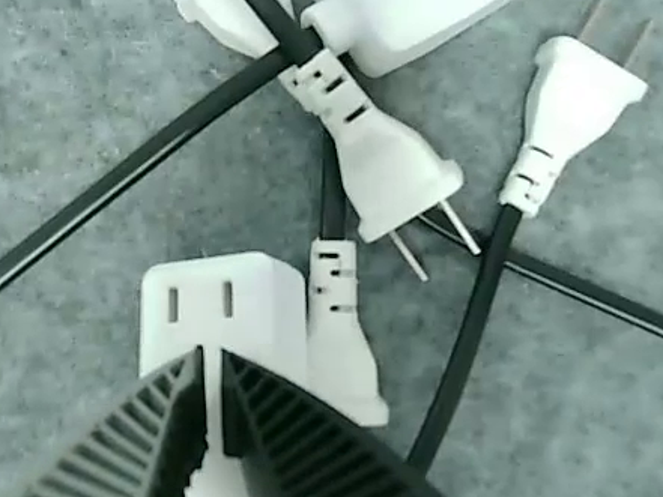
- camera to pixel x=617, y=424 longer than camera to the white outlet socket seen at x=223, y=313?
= yes
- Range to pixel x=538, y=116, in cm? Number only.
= 16.2
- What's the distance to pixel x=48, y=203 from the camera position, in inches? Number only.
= 5.7
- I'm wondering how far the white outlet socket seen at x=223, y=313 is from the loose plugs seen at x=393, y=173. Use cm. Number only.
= 5.1
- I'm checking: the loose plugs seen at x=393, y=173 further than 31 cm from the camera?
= no
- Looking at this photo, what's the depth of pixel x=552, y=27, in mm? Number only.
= 167
